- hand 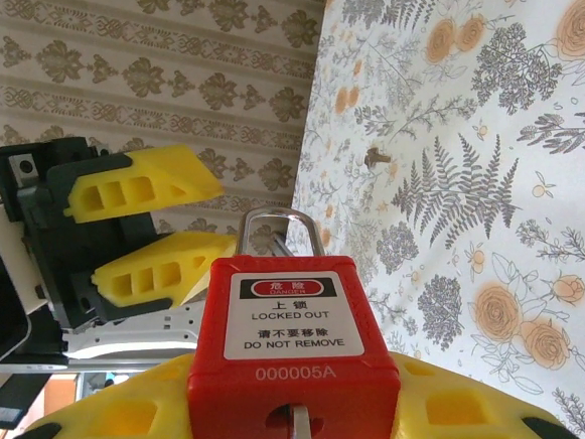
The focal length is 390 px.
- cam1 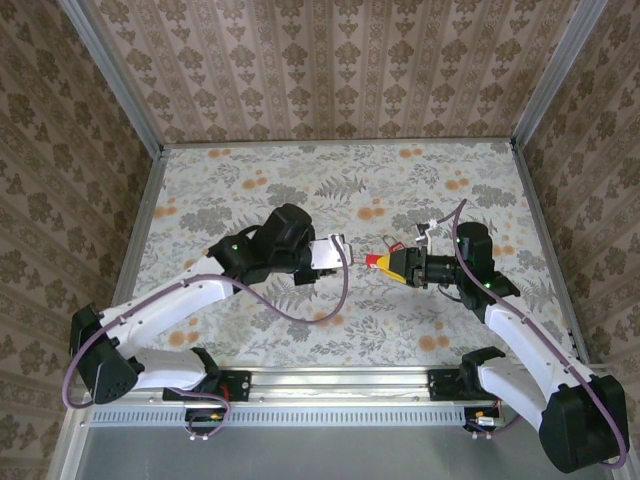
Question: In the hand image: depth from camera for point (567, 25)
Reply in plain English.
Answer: The photo places point (567, 25) at a depth of 25.4 centimeters.

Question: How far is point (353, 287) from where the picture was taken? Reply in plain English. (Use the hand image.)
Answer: The range from the camera to point (353, 287) is 9.4 centimeters.

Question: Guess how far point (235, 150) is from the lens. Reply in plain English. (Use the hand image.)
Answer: From where the picture was taken, point (235, 150) is about 78.0 centimeters away.

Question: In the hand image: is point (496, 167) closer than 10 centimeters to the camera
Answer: No.

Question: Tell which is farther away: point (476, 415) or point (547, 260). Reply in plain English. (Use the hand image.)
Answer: Between point (476, 415) and point (547, 260), the more distant from the lens is point (547, 260).

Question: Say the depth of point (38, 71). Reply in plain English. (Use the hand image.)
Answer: The distance from the camera to point (38, 71) comes out to 65.2 centimeters.

